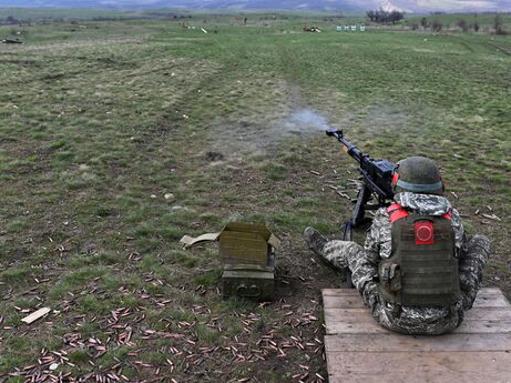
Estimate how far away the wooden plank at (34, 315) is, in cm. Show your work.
Edge pixels: (23, 322), (50, 307)
Physical size ≈ 34.5 cm
Size in pixels = √((50 - 23)² + (322 - 307)²) = 31 px
Focal length ≈ 490 px
Distance from the camera = focal length × physical size / size in pixels = 490 × 34.5 / 31 = 545.3 cm
